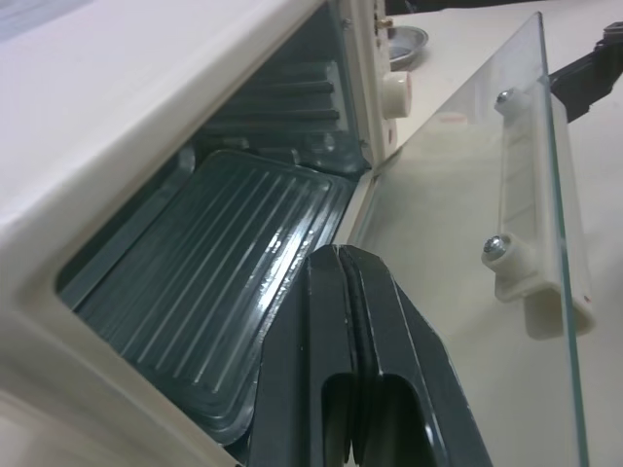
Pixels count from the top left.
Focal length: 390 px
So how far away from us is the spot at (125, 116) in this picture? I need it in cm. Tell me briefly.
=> Its depth is about 11.1 cm.
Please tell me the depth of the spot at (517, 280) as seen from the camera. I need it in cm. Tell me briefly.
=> It's 11.8 cm away.
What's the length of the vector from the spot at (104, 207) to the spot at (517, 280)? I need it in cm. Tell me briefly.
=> The distance is about 12.0 cm.
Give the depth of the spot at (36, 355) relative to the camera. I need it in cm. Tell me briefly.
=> It's about 9.0 cm away.
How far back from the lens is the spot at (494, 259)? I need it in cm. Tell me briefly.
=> 12.6 cm.
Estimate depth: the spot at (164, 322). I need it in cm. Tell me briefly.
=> Roughly 25.5 cm.
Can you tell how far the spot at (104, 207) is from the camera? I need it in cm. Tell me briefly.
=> Approximately 9.7 cm.
